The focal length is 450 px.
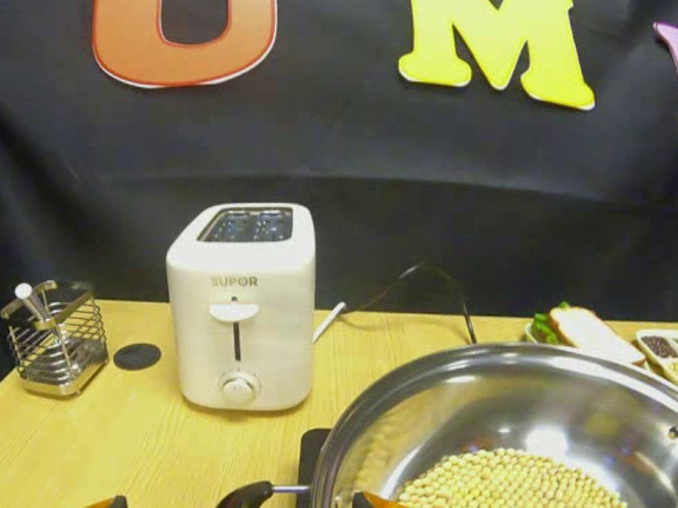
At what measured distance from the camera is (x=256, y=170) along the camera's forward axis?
587 mm

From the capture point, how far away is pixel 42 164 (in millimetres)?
522

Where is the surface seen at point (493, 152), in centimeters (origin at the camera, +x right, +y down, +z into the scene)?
(23.9, -17.9, 63.3)

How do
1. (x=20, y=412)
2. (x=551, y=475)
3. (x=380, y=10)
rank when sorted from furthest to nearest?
(x=380, y=10) → (x=20, y=412) → (x=551, y=475)

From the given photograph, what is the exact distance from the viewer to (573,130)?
64.0 cm

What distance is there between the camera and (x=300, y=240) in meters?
0.359

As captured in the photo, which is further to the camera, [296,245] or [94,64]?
[94,64]

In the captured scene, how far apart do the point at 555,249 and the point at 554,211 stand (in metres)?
0.070

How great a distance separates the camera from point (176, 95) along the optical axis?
53.9cm

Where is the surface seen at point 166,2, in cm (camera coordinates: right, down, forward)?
(-21.2, -41.8, 49.6)

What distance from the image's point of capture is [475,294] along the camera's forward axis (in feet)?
2.227

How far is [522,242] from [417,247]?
18.2 centimetres

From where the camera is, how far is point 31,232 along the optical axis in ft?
1.800

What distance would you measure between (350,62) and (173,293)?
0.450 metres

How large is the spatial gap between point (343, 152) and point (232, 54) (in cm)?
21.8

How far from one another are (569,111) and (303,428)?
0.678 metres

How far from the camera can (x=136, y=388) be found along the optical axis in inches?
14.22

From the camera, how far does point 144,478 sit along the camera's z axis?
0.253 metres

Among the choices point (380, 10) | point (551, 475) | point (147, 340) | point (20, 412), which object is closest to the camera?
point (551, 475)

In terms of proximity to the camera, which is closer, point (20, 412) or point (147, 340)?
point (20, 412)

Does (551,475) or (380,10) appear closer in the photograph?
(551,475)

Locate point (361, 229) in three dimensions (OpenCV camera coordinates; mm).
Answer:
(32, -39, 628)

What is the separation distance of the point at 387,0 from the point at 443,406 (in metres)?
0.609
